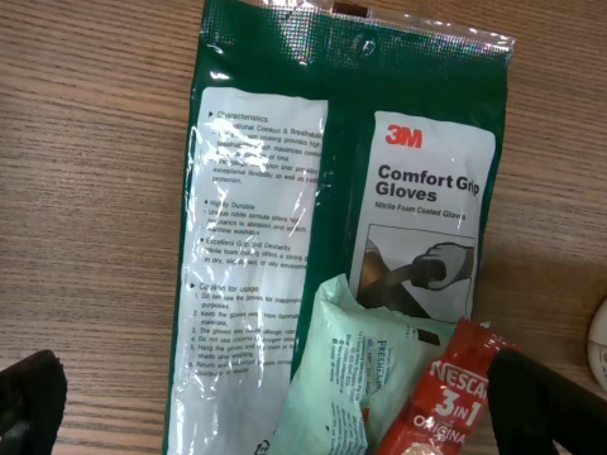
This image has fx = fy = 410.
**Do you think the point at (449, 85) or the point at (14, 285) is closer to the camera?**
point at (14, 285)

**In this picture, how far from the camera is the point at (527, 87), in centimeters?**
19.9

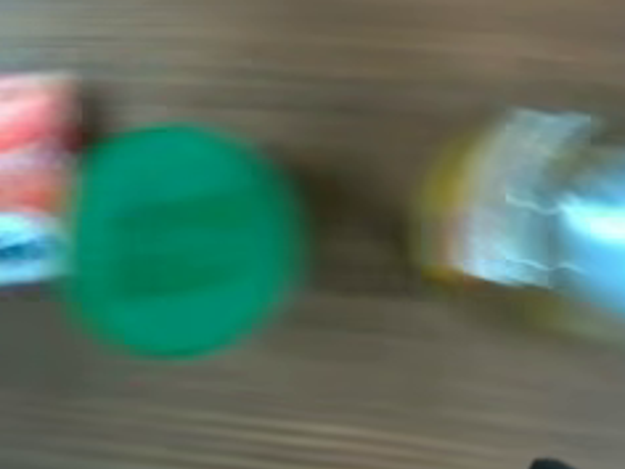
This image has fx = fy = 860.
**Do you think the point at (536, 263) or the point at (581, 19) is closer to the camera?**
point at (536, 263)

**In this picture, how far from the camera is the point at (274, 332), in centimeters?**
31.8

